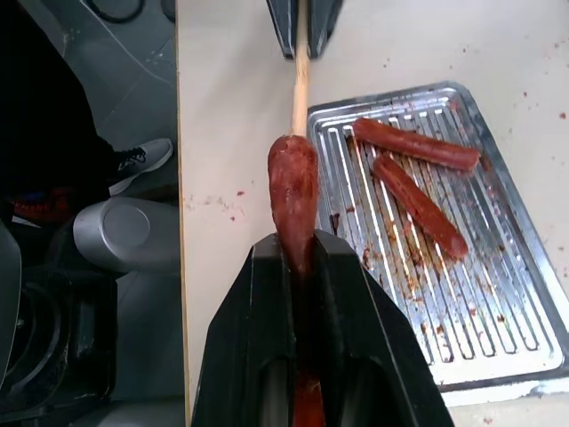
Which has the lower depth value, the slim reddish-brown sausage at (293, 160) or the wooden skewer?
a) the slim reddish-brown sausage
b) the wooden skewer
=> a) the slim reddish-brown sausage
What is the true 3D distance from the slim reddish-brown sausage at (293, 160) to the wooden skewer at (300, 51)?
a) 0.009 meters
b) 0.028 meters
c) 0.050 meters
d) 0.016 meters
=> c) 0.050 meters
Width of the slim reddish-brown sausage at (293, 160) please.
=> 0.012 meters
